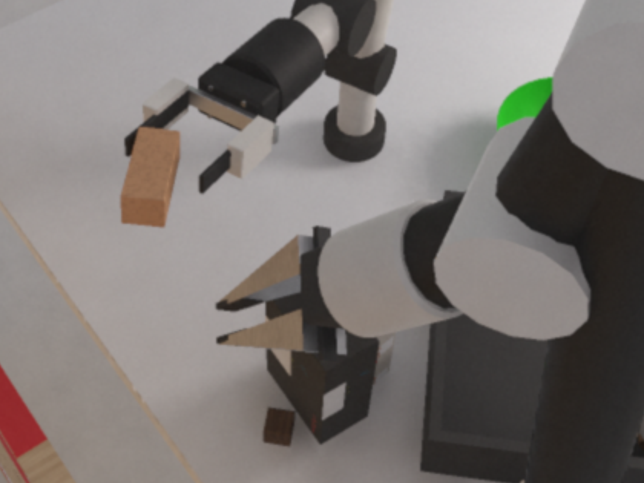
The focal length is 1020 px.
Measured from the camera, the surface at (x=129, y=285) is 45 in away.
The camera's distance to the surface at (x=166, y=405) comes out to 42 in.
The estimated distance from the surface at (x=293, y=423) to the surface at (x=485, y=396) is 8 in.
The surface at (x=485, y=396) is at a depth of 42 in.
